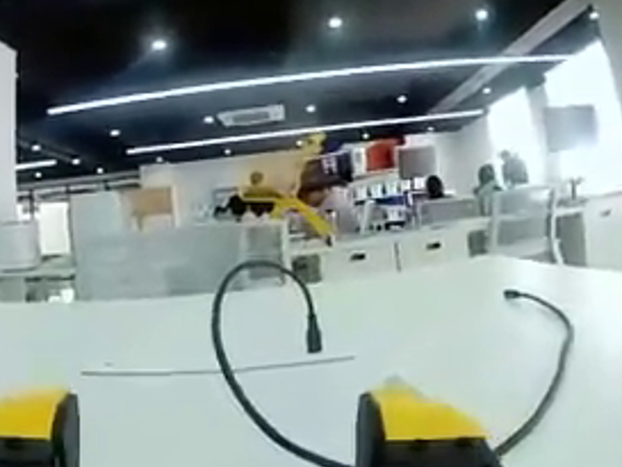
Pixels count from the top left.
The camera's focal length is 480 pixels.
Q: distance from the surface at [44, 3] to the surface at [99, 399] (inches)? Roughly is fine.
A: 154in or so.
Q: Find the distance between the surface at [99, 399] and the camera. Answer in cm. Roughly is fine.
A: The camera is 40cm from the surface at [99, 399].
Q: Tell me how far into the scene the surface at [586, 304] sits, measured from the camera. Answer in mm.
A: Estimated at 533mm.
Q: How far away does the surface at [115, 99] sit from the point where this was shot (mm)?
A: The camera is 4928mm from the surface at [115, 99].
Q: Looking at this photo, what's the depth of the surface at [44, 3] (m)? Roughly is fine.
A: 3.14m, roughly.
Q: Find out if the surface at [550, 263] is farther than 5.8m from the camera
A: No.
